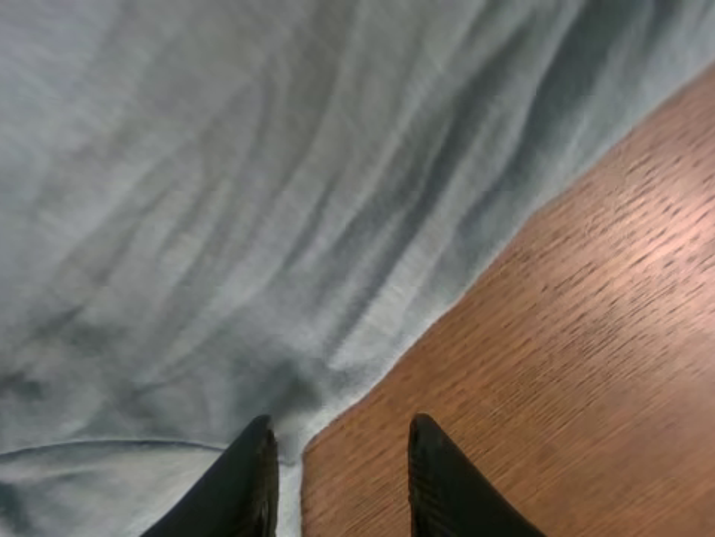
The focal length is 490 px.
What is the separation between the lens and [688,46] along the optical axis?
0.407 ft

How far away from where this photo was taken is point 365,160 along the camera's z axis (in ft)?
0.39

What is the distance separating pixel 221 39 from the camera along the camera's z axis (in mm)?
109

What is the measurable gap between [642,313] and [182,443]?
13.1 centimetres

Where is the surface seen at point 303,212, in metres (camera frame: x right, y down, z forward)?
(-0.013, -0.014, 0.119)

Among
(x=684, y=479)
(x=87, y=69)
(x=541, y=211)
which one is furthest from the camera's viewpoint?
(x=684, y=479)

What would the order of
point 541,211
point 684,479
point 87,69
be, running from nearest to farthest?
point 87,69, point 541,211, point 684,479

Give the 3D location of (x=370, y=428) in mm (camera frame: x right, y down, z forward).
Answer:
(3, 44, 132)

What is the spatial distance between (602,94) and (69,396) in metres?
0.15

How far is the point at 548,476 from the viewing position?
0.14m

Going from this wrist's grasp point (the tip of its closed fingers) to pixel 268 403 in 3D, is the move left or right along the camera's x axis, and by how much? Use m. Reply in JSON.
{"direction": "left", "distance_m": 0.021}

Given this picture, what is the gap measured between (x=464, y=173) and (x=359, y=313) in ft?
0.15

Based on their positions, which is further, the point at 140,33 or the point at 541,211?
the point at 541,211

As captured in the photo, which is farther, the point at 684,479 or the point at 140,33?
the point at 684,479

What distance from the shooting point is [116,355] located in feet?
0.39

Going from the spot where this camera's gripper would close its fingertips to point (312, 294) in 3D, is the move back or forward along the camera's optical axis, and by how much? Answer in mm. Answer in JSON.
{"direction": "forward", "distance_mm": 28}

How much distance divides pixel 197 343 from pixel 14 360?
4.5 centimetres

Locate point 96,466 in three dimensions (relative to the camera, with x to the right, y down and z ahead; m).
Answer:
(-0.069, 0.052, 0.124)

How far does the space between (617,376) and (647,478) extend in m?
0.04

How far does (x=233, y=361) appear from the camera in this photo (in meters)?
0.12

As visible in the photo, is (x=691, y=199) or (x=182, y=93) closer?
(x=182, y=93)

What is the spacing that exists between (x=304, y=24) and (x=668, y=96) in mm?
95

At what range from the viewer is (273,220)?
11.9cm

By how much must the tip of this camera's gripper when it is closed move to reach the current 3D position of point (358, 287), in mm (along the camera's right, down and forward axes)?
(3, -29, 29)

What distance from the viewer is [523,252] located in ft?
0.42

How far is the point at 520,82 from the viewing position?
12.0 cm

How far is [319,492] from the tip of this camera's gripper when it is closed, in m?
0.05
